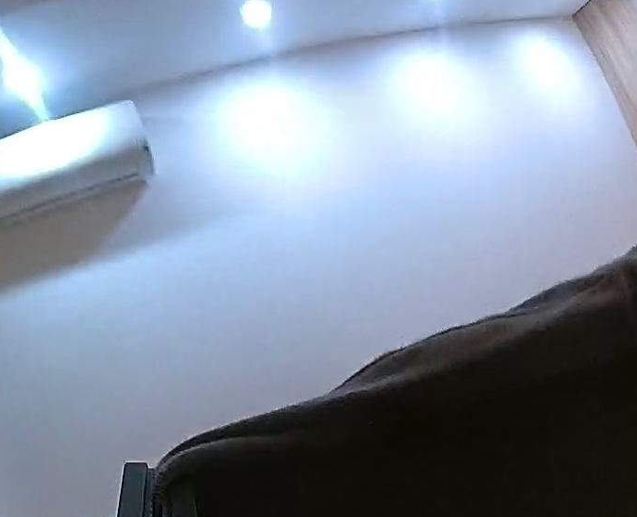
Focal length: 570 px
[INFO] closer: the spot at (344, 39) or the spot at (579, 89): The spot at (344, 39)
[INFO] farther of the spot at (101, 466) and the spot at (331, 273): The spot at (331, 273)
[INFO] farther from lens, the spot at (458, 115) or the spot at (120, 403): The spot at (458, 115)
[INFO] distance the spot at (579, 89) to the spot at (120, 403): 9.5 feet
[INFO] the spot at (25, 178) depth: 6.0 feet
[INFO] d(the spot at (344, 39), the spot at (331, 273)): 3.5 feet
